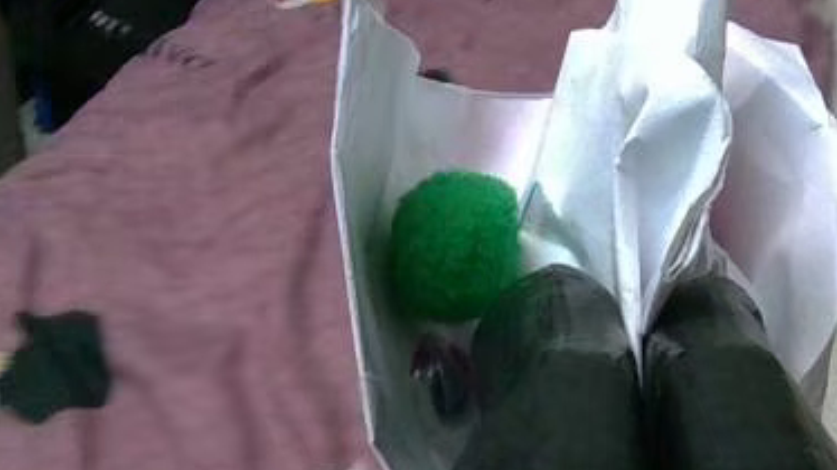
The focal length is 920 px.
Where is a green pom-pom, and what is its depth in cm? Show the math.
Pixel: (455, 224)
Endpoints: (454, 173), (454, 321)
Size in the image = 321 - 173 = 148 px
Actual size: about 1.7 cm
Distance from the camera = focal length * actual size / size in the image = 920 * 1.7 / 148 = 10.6 cm
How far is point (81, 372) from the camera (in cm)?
56.2
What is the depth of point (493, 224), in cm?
10.6
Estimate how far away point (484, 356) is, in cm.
9.6
